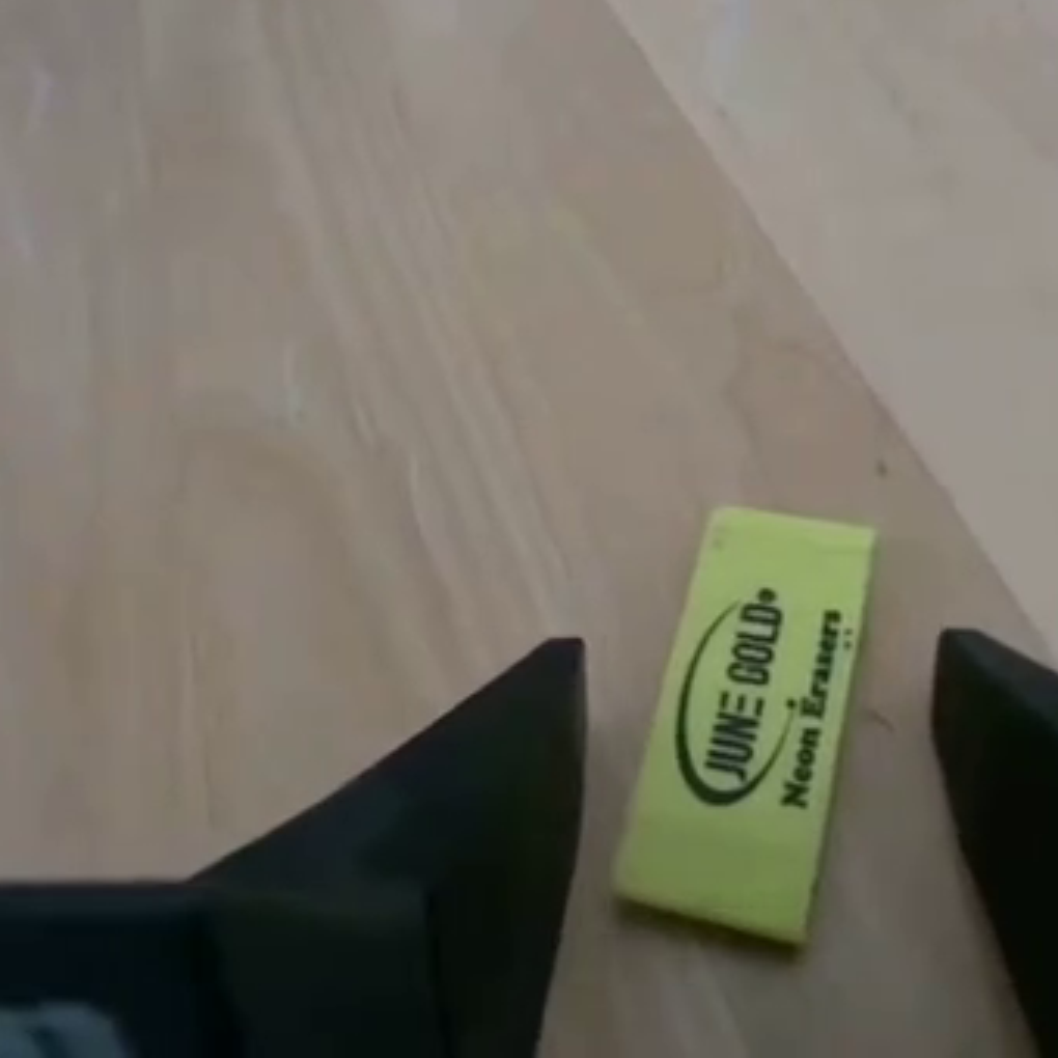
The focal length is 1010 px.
The little yellow eraser has a width of 0.7 inches.
A ruler laid along the little yellow eraser would read about 1.6 inches.
The distance from the camera to the little yellow eraser is 3.7 inches.
